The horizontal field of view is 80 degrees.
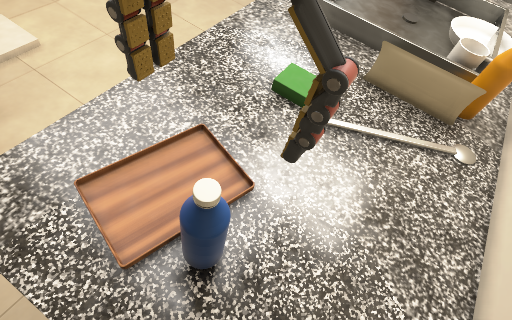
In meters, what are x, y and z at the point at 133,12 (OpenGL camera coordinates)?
(-0.088, 0.105, -0.219)

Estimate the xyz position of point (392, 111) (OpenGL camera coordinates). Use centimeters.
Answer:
(35.0, 12.4, -78.6)

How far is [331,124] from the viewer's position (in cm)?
70.8

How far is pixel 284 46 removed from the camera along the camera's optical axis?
87.2cm

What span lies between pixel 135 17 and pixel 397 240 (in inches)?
22.00

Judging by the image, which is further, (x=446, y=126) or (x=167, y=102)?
(x=446, y=126)

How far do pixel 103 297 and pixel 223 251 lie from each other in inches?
7.28

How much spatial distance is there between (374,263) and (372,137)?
30.3 cm

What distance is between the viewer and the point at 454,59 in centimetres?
87.5

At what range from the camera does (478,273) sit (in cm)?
56.2

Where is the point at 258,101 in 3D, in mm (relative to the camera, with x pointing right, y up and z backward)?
(6, 139, -727)

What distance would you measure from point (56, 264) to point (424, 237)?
633 mm

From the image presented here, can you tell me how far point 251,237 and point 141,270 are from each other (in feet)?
0.60

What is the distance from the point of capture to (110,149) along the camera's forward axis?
58.5 centimetres

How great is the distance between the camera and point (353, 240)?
55.9cm

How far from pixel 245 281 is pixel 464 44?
3.011ft

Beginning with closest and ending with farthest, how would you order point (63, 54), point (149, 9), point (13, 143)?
point (149, 9)
point (13, 143)
point (63, 54)

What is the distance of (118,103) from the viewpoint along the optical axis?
653 mm

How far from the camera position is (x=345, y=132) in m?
0.71

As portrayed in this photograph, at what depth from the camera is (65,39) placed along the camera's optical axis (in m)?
2.09

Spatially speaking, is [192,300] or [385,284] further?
[385,284]

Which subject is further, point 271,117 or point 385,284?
point 271,117

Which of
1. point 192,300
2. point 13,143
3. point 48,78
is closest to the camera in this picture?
point 192,300
